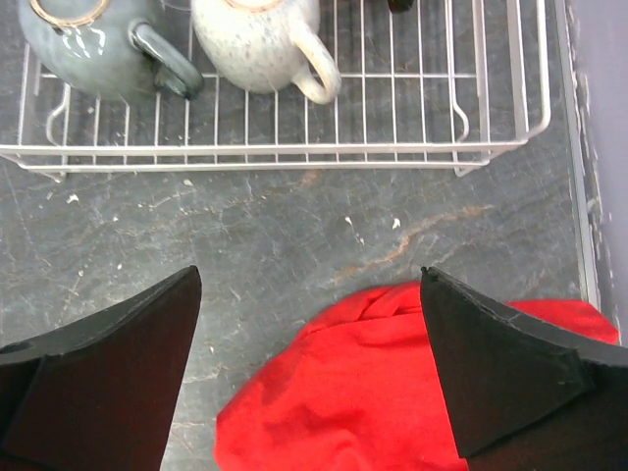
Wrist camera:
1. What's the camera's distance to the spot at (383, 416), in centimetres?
Close to 32.4cm.
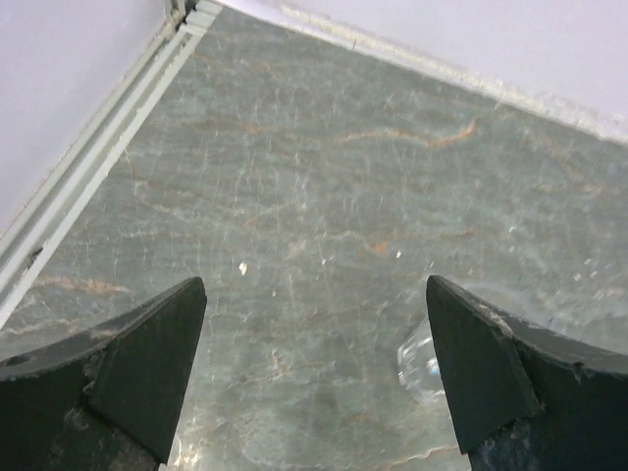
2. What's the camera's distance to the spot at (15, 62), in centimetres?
Close to 30.7cm.
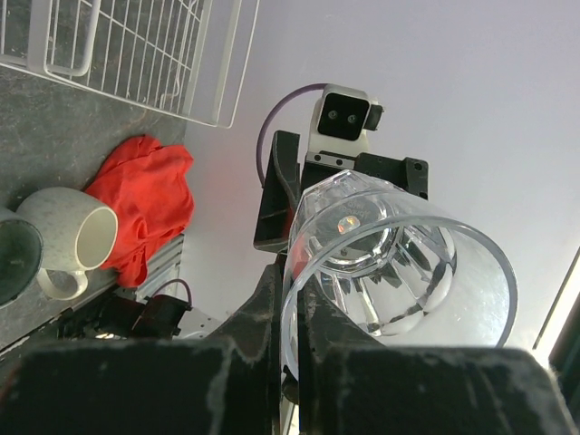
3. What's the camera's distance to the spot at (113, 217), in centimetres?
Close to 43.5cm.
